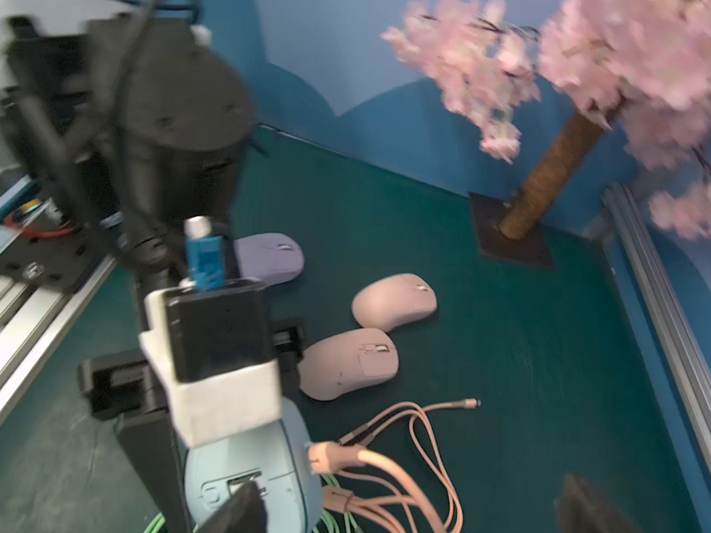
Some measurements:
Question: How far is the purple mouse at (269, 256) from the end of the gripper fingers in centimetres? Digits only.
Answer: 39.3

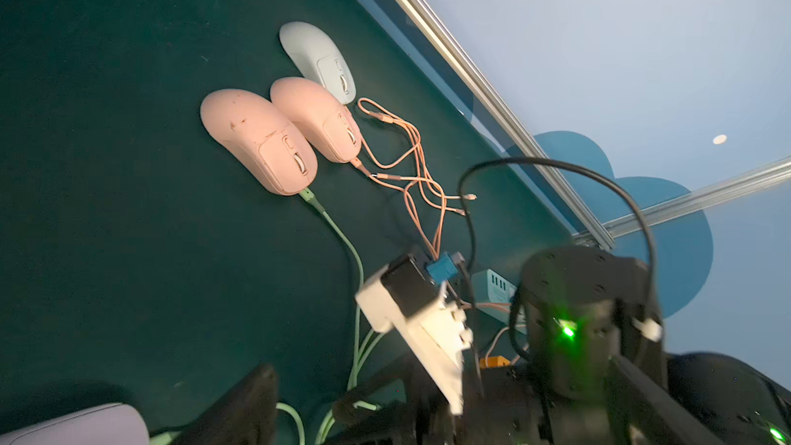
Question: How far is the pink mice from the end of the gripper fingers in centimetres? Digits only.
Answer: 25.0

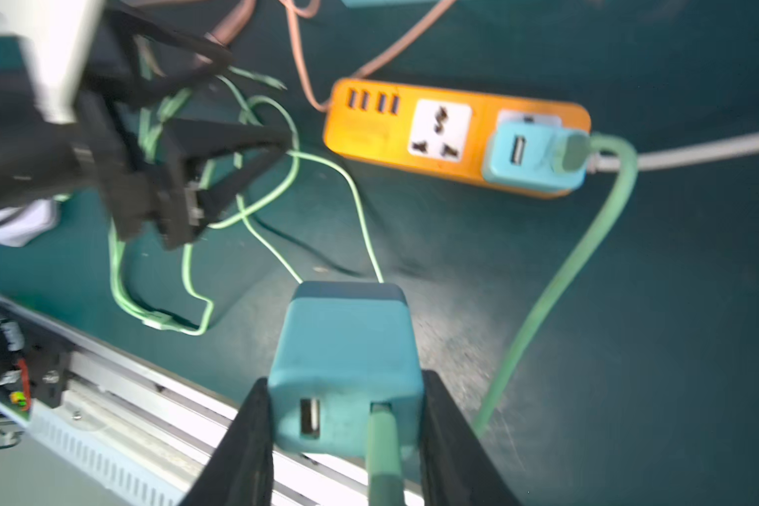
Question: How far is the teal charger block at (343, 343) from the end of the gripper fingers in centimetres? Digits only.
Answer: 1.7

